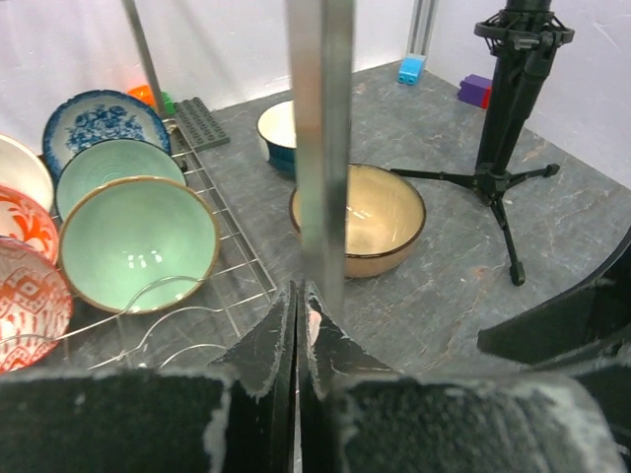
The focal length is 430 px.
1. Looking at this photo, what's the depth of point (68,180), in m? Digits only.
0.347
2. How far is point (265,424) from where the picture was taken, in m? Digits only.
0.045
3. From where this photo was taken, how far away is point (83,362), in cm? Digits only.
36.2
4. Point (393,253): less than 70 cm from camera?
Yes
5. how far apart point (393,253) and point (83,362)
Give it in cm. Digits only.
28.5
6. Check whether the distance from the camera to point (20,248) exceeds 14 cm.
Yes
